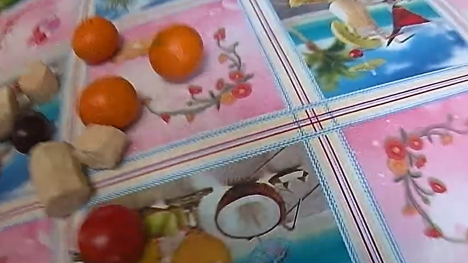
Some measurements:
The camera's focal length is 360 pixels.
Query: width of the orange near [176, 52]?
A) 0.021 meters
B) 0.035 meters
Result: B
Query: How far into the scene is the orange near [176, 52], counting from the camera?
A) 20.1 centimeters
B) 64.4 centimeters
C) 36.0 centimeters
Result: A
